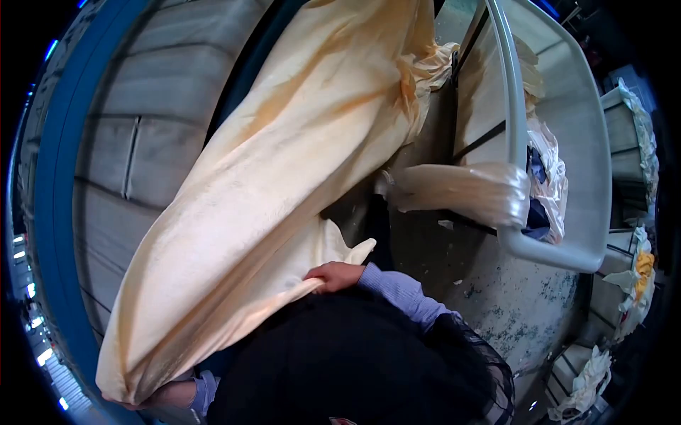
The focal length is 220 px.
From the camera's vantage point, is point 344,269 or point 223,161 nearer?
point 223,161

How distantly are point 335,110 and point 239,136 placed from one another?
28.8cm

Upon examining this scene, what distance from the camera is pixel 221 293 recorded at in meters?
0.278

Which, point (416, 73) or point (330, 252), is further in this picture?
point (416, 73)

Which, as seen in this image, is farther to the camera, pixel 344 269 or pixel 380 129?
pixel 380 129

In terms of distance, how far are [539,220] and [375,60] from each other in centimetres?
94.4

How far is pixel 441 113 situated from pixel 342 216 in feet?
2.718

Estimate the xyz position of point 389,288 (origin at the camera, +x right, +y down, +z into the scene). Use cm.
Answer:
(8.6, 12.7, 37.4)

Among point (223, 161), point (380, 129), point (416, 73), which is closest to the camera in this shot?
point (223, 161)

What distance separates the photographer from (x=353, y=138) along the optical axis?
54.1 cm

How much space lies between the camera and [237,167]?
311 millimetres

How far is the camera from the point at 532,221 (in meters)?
0.659

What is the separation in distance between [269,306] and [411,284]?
10.82 inches

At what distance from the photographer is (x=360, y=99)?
24.72 inches

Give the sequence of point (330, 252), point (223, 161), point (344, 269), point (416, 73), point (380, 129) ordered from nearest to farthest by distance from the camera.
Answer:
point (223, 161) < point (344, 269) < point (330, 252) < point (380, 129) < point (416, 73)

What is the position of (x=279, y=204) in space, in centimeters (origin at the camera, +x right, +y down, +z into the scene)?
(-9.7, -2.2, 32.8)

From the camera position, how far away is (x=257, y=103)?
1.329 ft

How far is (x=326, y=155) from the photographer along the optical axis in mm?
451

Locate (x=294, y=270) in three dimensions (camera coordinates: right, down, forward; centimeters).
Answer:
(-11.4, 12.3, 49.7)

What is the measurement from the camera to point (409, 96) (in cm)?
106.9

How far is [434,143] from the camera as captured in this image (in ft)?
3.494

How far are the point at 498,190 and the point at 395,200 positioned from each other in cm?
76.5

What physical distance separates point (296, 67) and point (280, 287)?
0.580 meters
